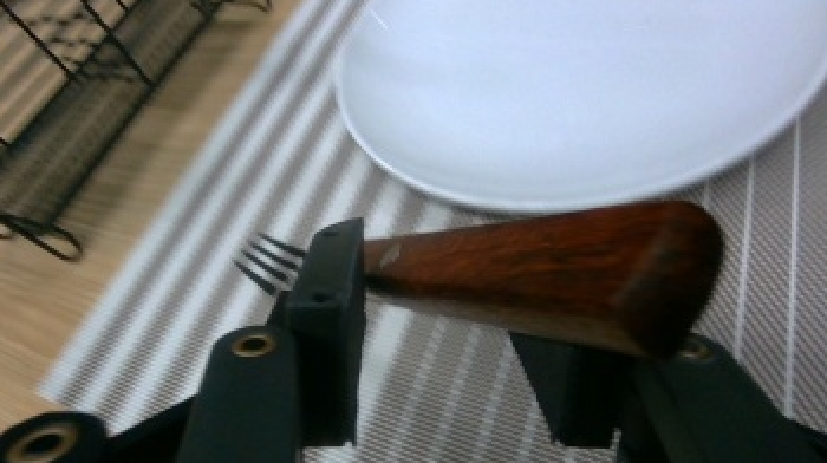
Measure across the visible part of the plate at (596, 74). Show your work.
True span ≈ 18.5 cm
Opposite edges: (336, 85), (821, 85)
Apparent span = 821 - 336 = 485 px
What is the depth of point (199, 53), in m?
0.34
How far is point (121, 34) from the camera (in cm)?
38.5
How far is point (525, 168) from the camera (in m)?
0.20
